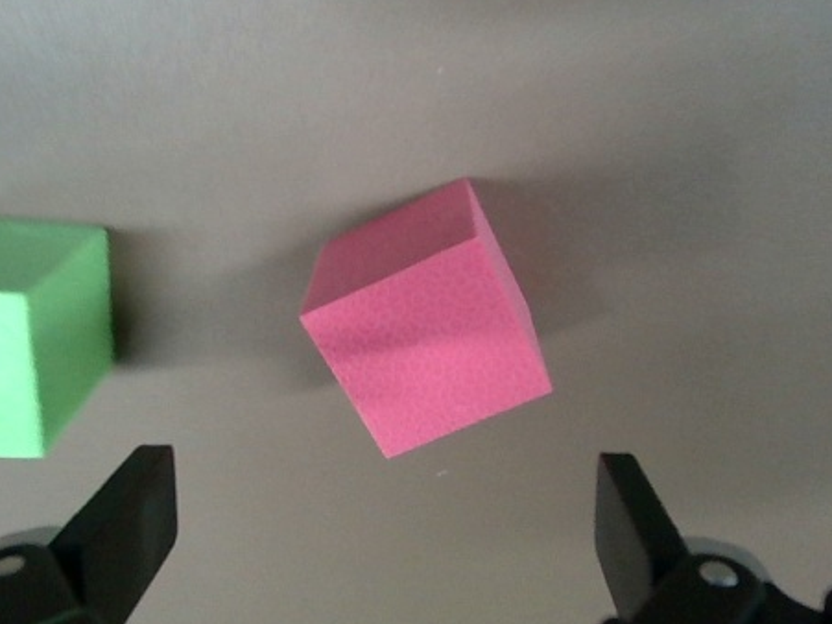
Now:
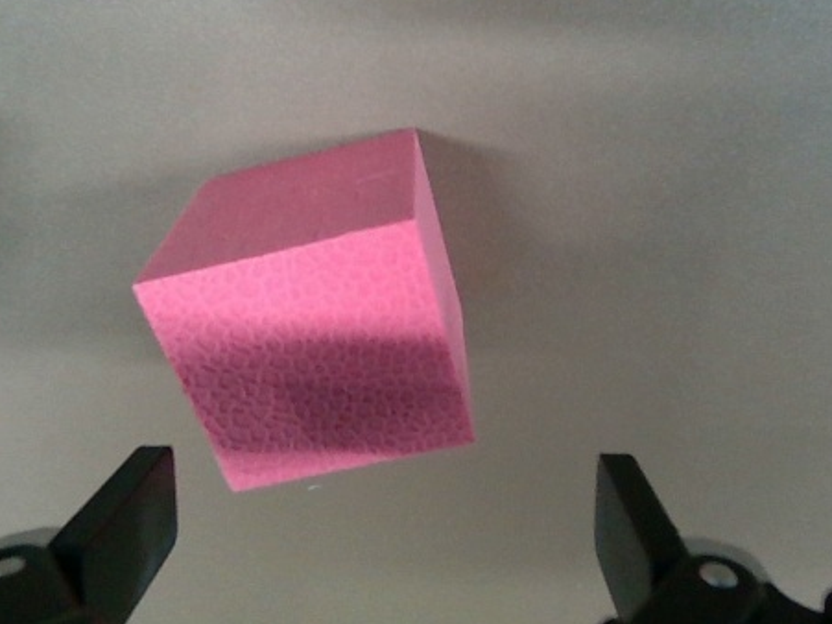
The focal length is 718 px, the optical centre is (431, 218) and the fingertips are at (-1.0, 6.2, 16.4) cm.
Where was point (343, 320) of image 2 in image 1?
[444, 316]
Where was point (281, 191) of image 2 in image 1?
[382, 237]
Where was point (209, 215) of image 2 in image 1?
[335, 263]
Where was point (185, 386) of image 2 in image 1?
[343, 383]
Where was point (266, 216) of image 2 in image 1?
[376, 255]
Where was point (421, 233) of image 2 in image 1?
[484, 246]
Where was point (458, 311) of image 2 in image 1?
[522, 298]
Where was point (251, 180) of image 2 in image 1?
[358, 235]
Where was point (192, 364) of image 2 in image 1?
[345, 366]
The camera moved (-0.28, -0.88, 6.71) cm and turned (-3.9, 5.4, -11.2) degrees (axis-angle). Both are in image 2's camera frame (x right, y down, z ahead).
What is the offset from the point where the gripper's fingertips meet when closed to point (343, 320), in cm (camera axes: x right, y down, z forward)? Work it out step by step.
In image 1: (444, 316)
Lens distortion: small
Corrected for the turn = (444, 316) rotated by (3.9, -5.4, 11.2) degrees = (362, 261)
Disparity in y = 261 − 320 = -59 px
Pixels from centre = 261 − 218 = 43 px
Depth = (focal length × move down − pixels from centre × move ahead) / disparity = (718 × (-0.88) − 43 × 6.71) / (-59) = (-631.84 − 288.53) / (-59) = -920.37 / (-59) = 15.6 cm
Right of the camera = (x − centre x) × depth / focal length = (343 − 431) × 15.6 / 718 = -1.9 cm
Down from the camera = (y − centre y) × depth / focal length = (320 − 218) × 15.6 / 718 = 2.2 cm
From the fingertips = (right, down, depth) − fingertips = (-1.9, 2.2, 15.6) − (-1.0, 6.2, 16.4) = (-0.9, -4.0, -0.8) cm
Is that point where the fingertips would close? no
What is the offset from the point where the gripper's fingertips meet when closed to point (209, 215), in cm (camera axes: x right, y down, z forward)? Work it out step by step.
In image 1: (335, 263)
Lens distortion: small
Corrected for the turn = (335, 263) rotated by (3.9, -5.4, 11.2) degrees = (263, 188)
Disparity in x = 263 − 209 = 54 px
Pixels from centre = 263 − 431 = -168 px
Depth = (focal length × move right − pixels from centre × move ahead) / disparity = (718 × (-0.28) − (-168) × 6.71) / 54 = (-201.04 − (-1127.28)) / 54 = 926.24 / 54 = 17.2 cm
Right of the camera = (x − centre x) × depth / focal length = (209 − 431) × 17.2 / 718 = -5.3 cm
Down from the camera = (y − centre y) × depth / focal length = (215 − 218) × 17.2 / 718 = -0.1 cm
From the fingertips = (right, down, depth) − fingertips = (-5.3, -0.1, 17.2) − (-1.0, 6.2, 16.4) = (-4.3, -6.3, 0.8) cm
Is that point where the fingertips would close? no
